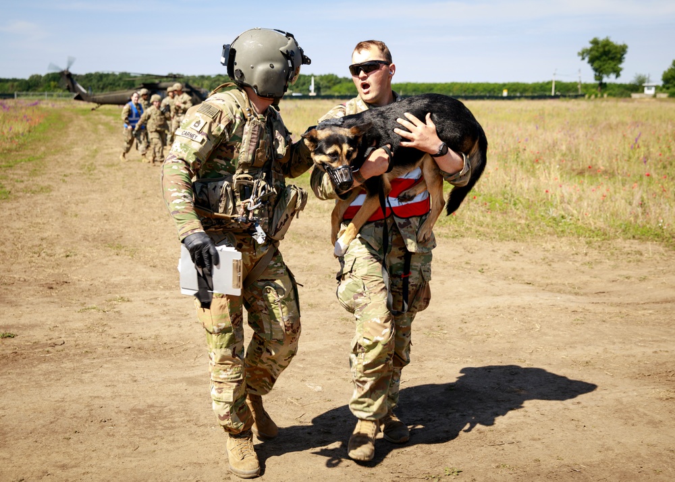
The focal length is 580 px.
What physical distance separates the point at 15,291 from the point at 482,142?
5.85m

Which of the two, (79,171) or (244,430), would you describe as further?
(79,171)

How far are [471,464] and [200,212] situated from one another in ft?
7.33

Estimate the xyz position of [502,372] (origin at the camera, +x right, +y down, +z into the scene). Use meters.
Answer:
(1.43, 1.14, 5.05)

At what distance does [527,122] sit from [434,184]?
19.0 metres

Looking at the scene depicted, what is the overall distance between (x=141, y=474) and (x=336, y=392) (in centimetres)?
172

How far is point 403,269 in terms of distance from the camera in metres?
3.86

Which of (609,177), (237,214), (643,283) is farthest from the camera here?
(609,177)

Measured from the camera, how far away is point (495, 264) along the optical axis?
847 centimetres

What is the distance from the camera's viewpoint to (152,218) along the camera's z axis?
38.1 ft

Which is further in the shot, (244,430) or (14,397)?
(14,397)

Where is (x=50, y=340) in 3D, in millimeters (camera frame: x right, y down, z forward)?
(-2783, 965, 5656)

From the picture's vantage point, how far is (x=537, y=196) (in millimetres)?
11141

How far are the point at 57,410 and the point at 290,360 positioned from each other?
187cm

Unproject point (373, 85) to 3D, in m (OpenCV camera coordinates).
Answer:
(0.24, -1.03, 3.87)

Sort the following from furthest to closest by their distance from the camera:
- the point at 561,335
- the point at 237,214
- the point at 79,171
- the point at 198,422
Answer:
the point at 79,171 > the point at 561,335 > the point at 198,422 > the point at 237,214

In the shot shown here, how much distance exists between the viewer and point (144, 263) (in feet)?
28.2

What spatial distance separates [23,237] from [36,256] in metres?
1.31

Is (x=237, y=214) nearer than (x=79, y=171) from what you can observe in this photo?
Yes

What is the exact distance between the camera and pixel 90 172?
1770cm

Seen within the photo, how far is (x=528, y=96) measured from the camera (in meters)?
58.4

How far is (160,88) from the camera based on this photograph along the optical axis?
28.7 m

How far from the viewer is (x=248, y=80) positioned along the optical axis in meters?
3.48
